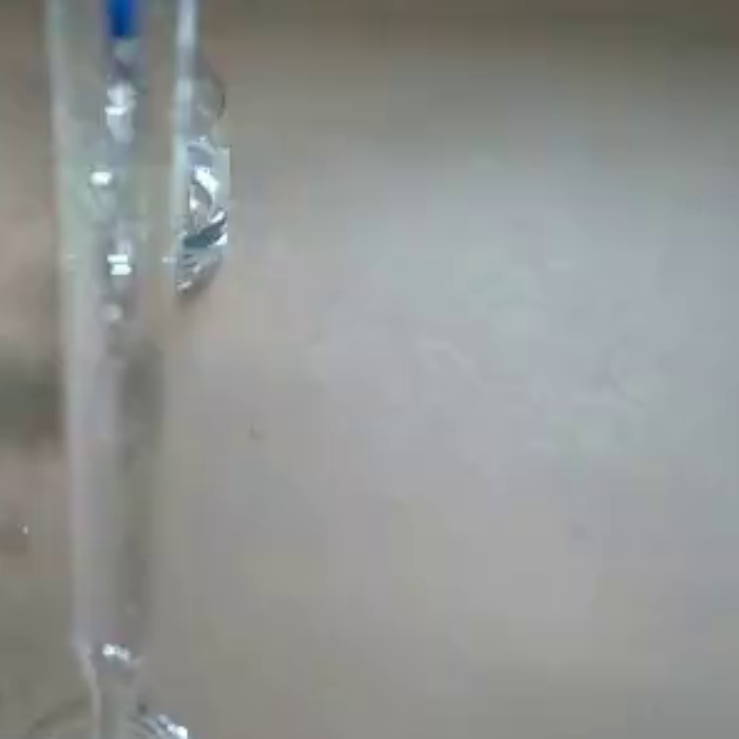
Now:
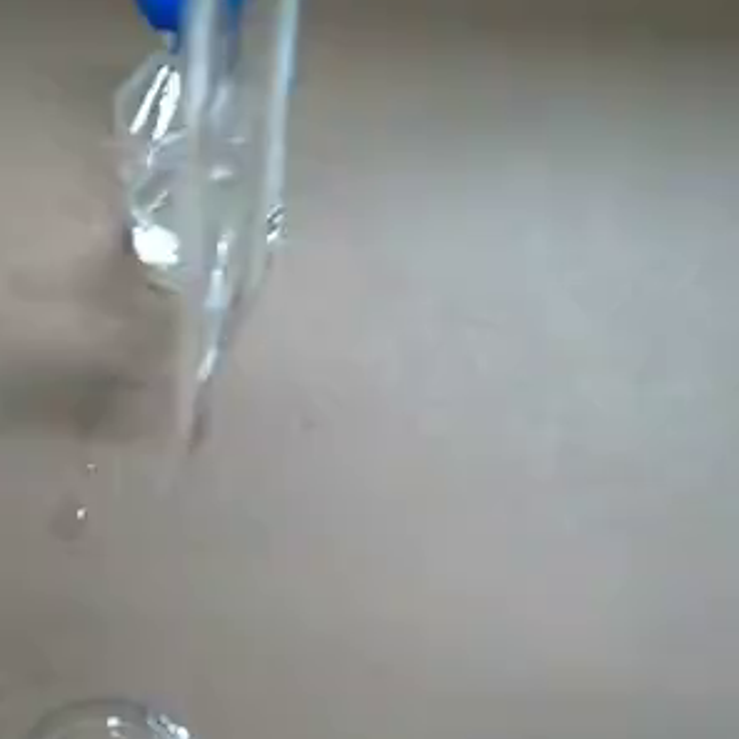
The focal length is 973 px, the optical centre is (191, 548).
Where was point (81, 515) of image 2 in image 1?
[25, 530]
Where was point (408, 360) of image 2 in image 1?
[362, 362]
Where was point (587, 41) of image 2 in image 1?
[549, 31]
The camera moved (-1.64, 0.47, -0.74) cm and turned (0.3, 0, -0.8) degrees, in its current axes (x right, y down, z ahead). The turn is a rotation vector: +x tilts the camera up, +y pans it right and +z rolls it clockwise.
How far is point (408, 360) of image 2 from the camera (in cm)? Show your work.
Same point in image 1: (362, 362)
Lens distortion: small
With the camera's turn undone = (362, 362) rotated by (-0.3, 0, 0.8) degrees = (364, 370)
Disparity in x = 364 − 408 = -44 px
Pixels from centre = 364 − 191 = 173 px
Depth = (focal length × move right − pixels from centre × move ahead) / disparity = (973 × (-1.64) − 173 × (-0.74)) / (-44) = (-1595.72 − (-128.02)) / (-44) = -1467.7 / (-44) = 33.4 cm
